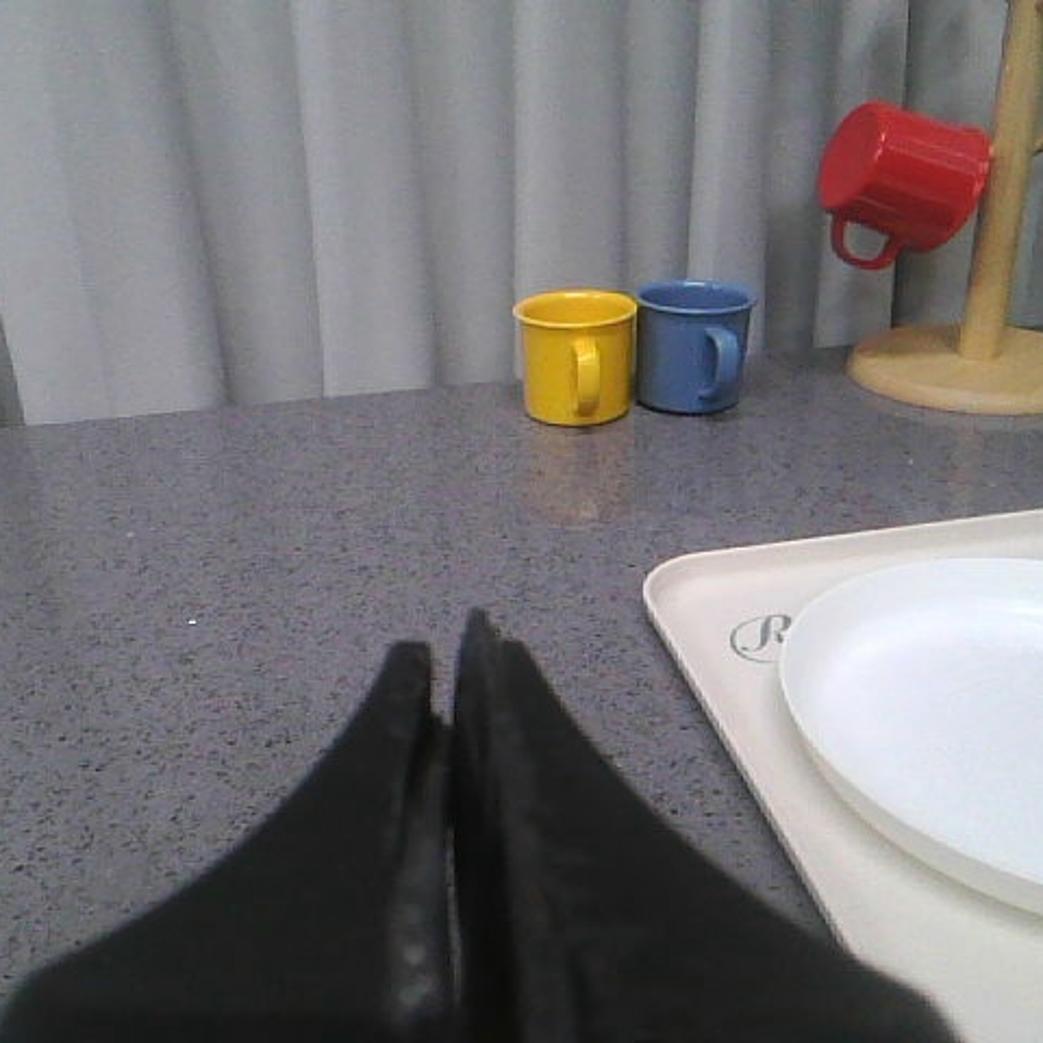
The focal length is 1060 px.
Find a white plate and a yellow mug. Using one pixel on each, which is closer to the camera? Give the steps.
White plate: at (1004, 729), depth ≈ 37.3 cm
Yellow mug: at (574, 359), depth ≈ 63.4 cm
Comparison: 37.3 < 63.4
Closer to the camera: white plate
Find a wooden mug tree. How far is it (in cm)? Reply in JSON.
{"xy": [987, 285], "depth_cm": 67.2}
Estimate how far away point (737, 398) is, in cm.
69.1
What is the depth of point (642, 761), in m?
0.372
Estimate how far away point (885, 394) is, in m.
0.681
